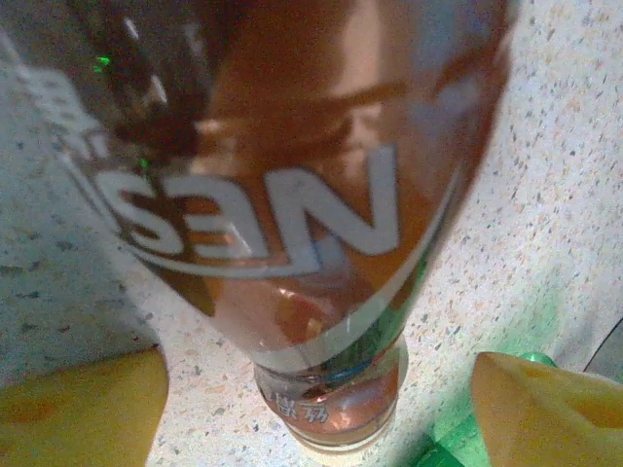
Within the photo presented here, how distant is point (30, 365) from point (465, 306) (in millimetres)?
148

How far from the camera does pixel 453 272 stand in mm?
145

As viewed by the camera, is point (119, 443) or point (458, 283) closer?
point (119, 443)

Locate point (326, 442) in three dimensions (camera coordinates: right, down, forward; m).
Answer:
(0.003, 0.048, 0.086)

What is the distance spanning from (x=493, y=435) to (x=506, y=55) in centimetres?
10.9

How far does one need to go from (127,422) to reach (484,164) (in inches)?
5.08

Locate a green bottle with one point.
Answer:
[464, 444]

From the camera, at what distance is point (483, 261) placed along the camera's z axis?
0.15 meters

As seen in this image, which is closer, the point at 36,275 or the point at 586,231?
the point at 36,275

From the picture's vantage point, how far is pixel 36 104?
6.2 cm

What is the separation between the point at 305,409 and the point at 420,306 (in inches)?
3.05

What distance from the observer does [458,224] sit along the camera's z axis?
13.6 cm

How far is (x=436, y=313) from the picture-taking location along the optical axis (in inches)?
5.87

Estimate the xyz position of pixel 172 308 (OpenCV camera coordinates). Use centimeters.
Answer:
(-3.2, 1.8, 8.8)

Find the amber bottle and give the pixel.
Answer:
[292,243]

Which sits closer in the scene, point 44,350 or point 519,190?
point 44,350

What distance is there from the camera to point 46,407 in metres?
0.07

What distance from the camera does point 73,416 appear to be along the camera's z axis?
6.2 centimetres

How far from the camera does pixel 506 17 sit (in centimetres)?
11.2
